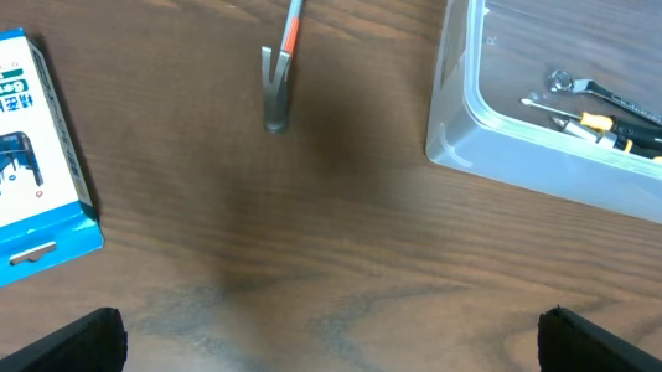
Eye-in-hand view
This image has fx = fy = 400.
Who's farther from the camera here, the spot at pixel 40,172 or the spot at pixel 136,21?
the spot at pixel 136,21
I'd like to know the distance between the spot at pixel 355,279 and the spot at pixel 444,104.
approx. 5.1in
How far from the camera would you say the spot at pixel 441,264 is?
approx. 10.8in
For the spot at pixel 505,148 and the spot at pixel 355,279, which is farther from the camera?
the spot at pixel 355,279
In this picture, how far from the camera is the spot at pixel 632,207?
approx. 11.2in
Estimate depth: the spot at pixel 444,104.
approx. 10.4in
